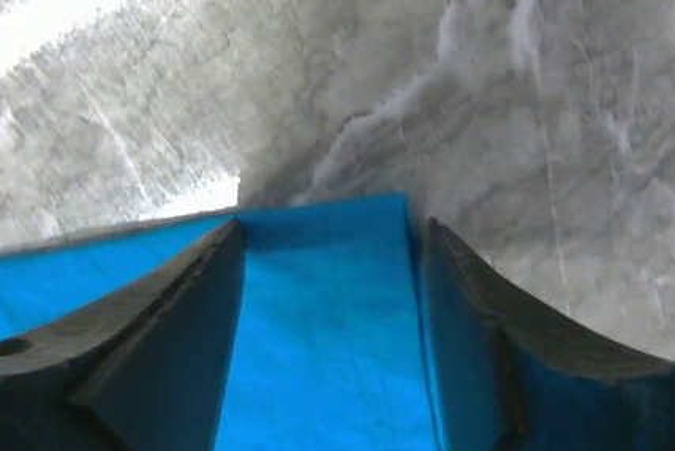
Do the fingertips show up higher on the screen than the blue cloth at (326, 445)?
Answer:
yes
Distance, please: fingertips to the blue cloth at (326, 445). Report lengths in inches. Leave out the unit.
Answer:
3.0
